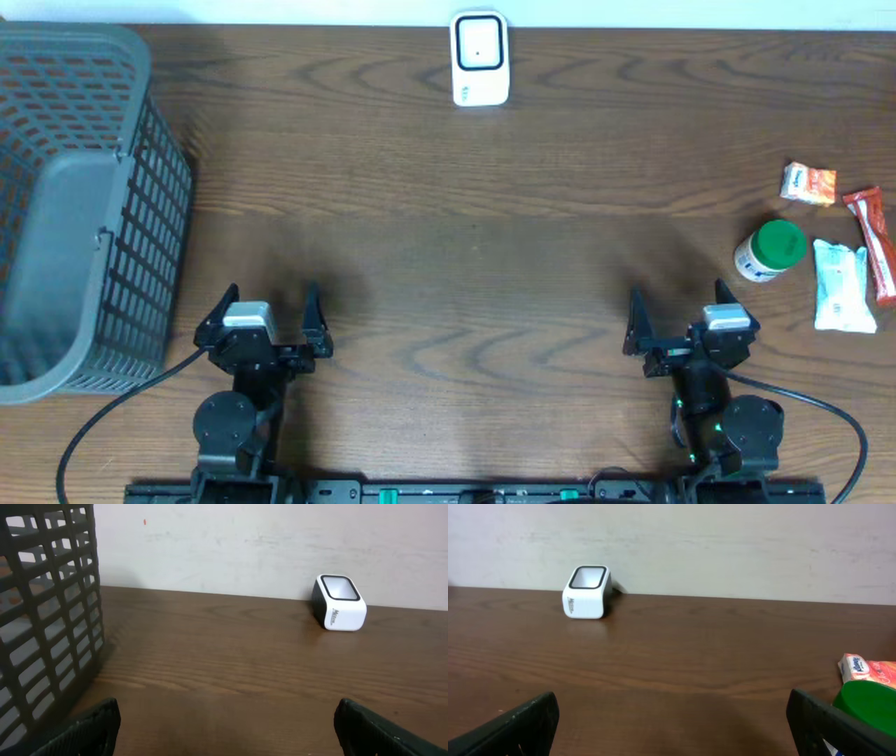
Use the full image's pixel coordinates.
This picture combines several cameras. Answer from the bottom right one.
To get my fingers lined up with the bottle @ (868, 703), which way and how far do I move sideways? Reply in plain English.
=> Lining my fingers up with the bottle @ (868, 703) takes a sideways move of 7 inches to the right.
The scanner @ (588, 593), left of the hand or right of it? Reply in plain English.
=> To bring the tool in line with the scanner @ (588, 593), nudge it left.
